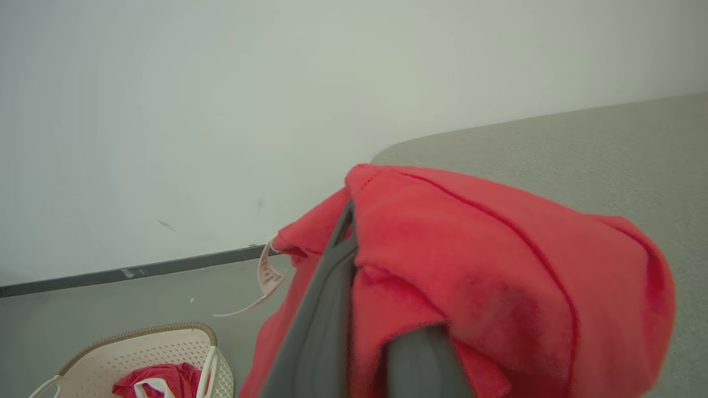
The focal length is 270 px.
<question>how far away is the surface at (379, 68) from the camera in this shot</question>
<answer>0.518 m</answer>
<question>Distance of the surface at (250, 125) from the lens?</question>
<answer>0.561 m</answer>
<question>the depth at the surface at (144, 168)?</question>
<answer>0.592 m</answer>
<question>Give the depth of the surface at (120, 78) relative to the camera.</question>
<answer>0.480 m</answer>
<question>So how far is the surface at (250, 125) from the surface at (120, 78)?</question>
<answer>0.240 m</answer>
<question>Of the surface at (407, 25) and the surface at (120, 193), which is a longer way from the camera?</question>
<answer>the surface at (120, 193)</answer>
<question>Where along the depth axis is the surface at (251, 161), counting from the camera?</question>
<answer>0.611 m</answer>
